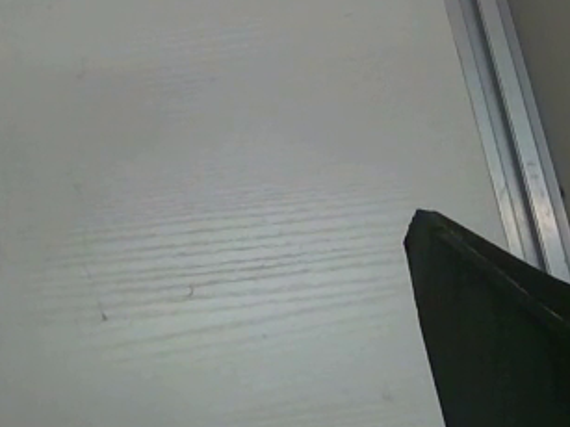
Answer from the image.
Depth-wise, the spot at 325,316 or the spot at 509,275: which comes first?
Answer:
the spot at 509,275
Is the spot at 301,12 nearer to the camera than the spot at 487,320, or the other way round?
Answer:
the spot at 487,320
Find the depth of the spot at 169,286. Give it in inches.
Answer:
12.3 inches
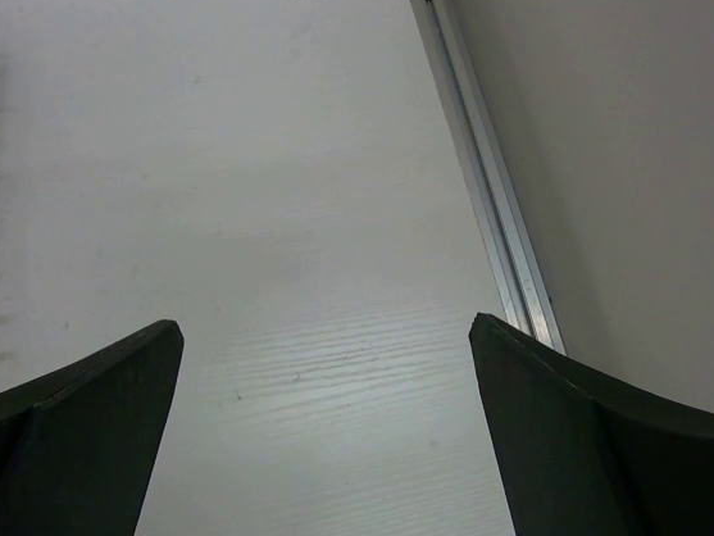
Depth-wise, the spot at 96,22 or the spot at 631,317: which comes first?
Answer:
the spot at 631,317
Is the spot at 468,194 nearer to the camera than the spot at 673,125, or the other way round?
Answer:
the spot at 673,125
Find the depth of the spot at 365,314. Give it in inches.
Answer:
13.0 inches
